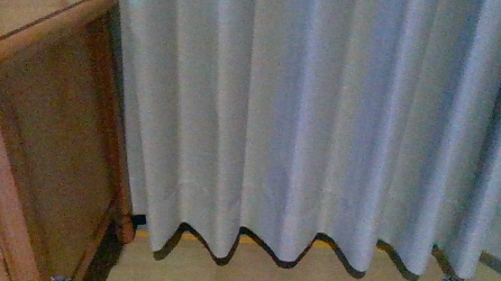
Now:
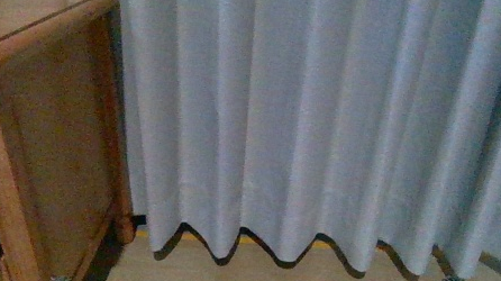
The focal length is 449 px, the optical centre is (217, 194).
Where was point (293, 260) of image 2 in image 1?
[293, 259]
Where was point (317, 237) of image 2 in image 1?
[317, 237]
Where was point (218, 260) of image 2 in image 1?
[218, 259]
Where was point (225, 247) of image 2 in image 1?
[225, 247]
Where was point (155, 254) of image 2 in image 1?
[155, 254]
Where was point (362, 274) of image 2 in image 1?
[362, 274]
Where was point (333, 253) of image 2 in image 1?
[333, 253]
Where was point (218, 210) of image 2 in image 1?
[218, 210]
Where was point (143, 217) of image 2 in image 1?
[142, 217]
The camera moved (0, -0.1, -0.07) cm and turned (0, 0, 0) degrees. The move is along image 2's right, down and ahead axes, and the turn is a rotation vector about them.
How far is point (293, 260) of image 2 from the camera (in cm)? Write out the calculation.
Same point in image 1: (293, 259)
Lens distortion: small
Corrected for the turn = (293, 259) rotated by (0, 0, 0) degrees = (293, 259)
Disparity in y = 259 − 260 = -1 px, too small to triangulate
Depth ≈ 90.4 cm
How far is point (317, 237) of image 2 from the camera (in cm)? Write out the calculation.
Same point in image 1: (317, 237)
Lens distortion: small
Corrected for the turn = (317, 237) rotated by (0, 0, 0) degrees = (317, 237)
Disparity in x = 317 − 317 = 0 px, too small to triangulate
Depth ≈ 100.8 cm
